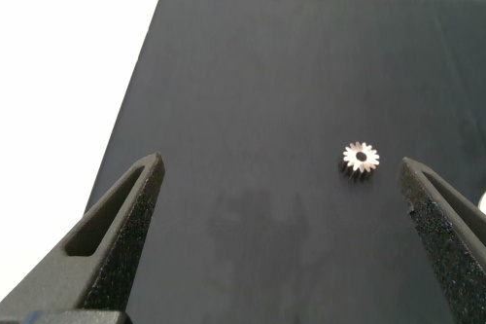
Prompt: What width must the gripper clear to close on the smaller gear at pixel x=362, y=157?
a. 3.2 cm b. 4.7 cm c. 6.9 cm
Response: b. 4.7 cm

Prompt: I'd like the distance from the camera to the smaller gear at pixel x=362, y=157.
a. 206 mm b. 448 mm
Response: b. 448 mm

